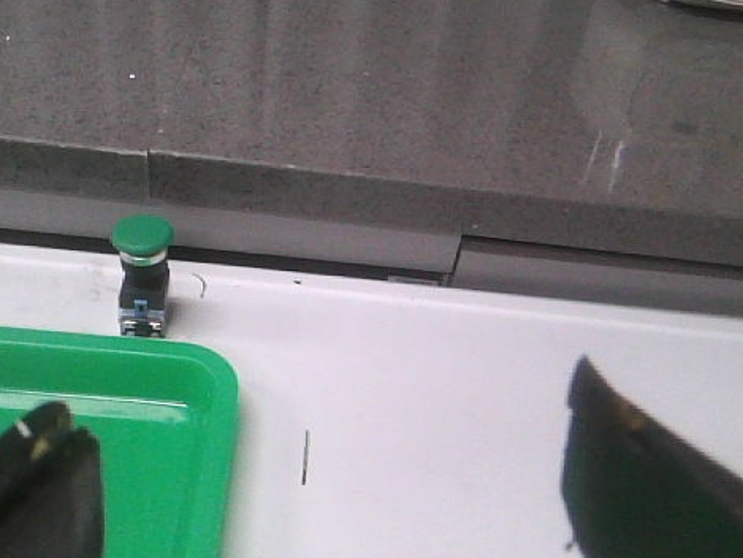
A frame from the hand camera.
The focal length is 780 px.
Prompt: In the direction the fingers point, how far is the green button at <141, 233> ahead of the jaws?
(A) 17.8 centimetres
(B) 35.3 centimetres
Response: B

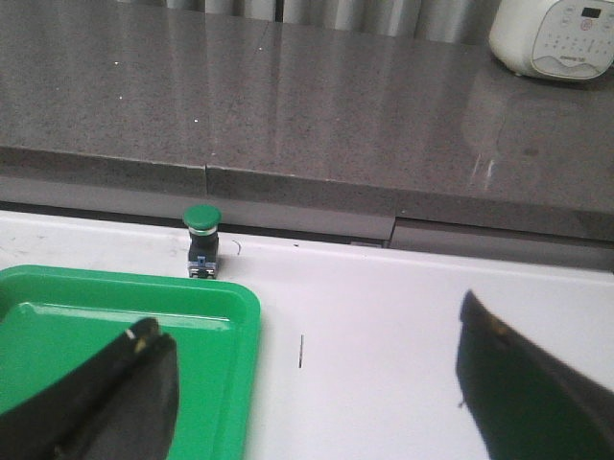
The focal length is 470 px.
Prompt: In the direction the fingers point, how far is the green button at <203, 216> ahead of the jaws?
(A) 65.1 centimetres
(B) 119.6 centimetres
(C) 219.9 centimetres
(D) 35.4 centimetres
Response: D

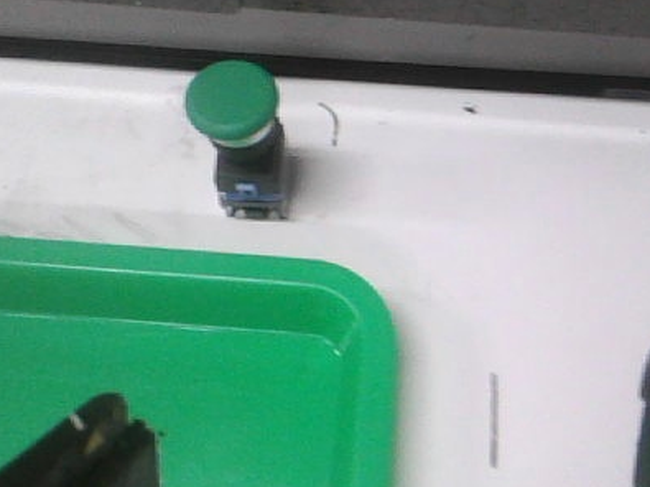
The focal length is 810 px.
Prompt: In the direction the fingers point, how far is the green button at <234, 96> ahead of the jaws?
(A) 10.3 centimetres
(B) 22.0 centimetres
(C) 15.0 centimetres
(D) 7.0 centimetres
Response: B

